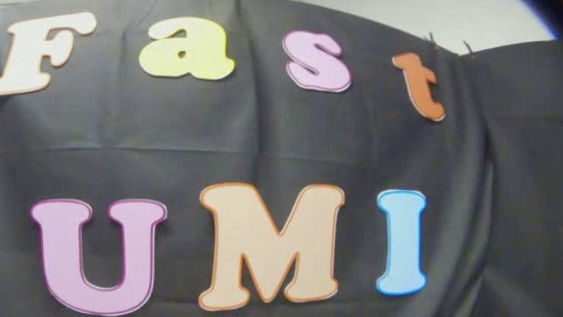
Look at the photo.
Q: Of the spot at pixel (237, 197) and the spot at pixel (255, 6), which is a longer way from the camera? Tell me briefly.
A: The spot at pixel (255, 6) lies farther out.
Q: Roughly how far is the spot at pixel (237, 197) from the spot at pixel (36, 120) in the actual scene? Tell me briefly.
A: approx 54.6 cm
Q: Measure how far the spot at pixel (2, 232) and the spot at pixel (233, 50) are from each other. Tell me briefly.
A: roughly 80.6 cm
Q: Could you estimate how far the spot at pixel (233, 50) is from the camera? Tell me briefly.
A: About 87.9 cm from the camera.
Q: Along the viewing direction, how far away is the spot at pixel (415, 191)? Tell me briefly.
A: It's about 93.7 cm away.
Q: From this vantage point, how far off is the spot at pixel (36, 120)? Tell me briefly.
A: I'd estimate 67.2 cm.
